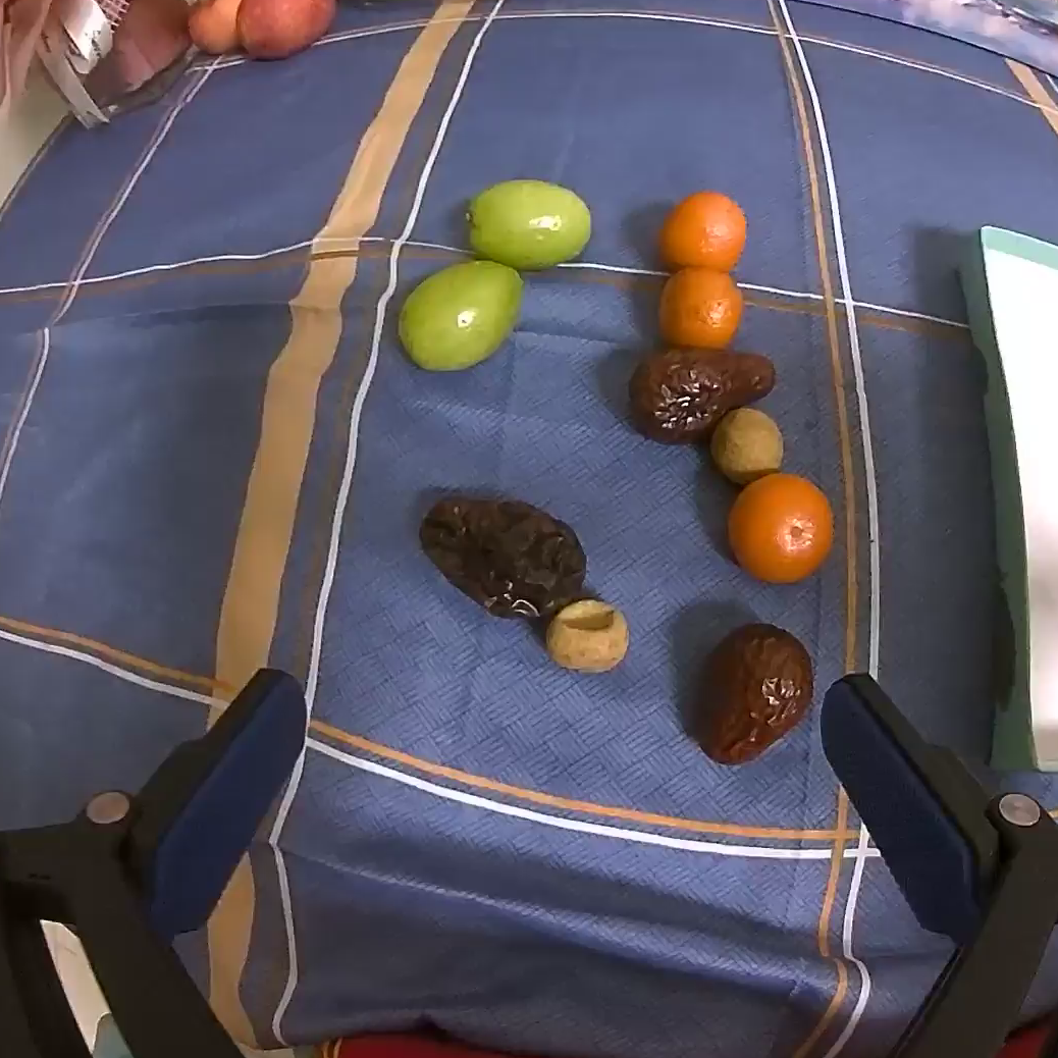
For an observer opposite the camera and looking at it, does the wrinkled dark fruit seen at (512, 557) appear to the right of the wrinkled dark date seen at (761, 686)?
=> yes
Should I tell a person facing the camera to turn to their left from the wrinkled dark date to find the wrinkled dark fruit seen at (512, 557)?
=> no
